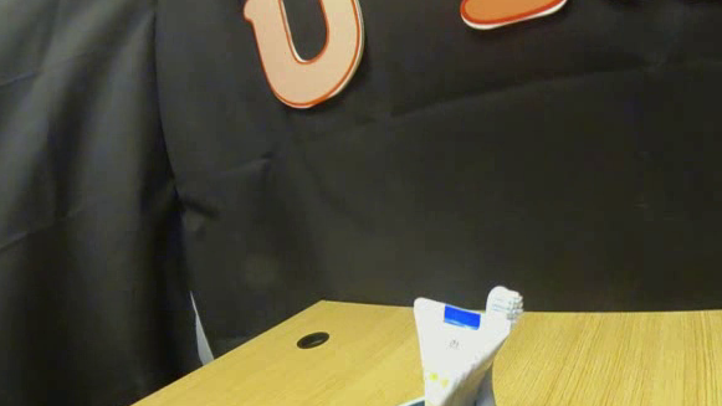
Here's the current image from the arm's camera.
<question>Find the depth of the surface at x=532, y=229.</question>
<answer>Measured from the camera, the surface at x=532, y=229 is 0.395 m away.</answer>
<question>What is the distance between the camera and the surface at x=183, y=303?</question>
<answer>The depth of the surface at x=183, y=303 is 0.786 m.</answer>
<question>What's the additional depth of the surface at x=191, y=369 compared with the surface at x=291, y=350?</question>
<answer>In this image, the surface at x=191, y=369 is behind the surface at x=291, y=350 by roughly 0.301 m.</answer>
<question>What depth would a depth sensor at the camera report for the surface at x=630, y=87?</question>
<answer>From the lens, the surface at x=630, y=87 is about 0.285 m away.</answer>
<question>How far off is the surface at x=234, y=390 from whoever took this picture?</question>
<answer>Along the camera's viewing axis, the surface at x=234, y=390 is 0.419 m out.</answer>
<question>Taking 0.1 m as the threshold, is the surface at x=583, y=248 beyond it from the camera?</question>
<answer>yep</answer>
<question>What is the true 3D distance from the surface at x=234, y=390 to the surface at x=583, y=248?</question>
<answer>Going straight from the surface at x=234, y=390 to the surface at x=583, y=248 covers 0.445 m.</answer>
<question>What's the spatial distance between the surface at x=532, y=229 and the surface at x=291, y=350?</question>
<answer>The surface at x=532, y=229 and the surface at x=291, y=350 sit about 0.355 m from each other.</answer>
